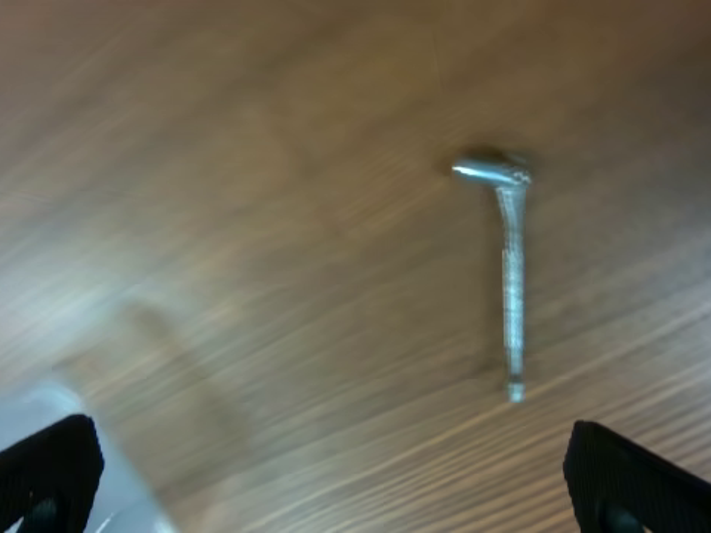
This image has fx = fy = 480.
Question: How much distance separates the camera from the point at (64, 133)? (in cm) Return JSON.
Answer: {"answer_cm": 27.3}

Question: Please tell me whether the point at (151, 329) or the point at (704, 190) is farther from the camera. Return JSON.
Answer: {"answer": "point at (151, 329)"}

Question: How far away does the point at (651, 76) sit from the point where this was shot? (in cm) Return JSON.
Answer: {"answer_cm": 24.1}

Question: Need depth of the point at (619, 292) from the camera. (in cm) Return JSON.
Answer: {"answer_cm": 25.9}

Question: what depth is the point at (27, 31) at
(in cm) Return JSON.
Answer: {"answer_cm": 26.5}

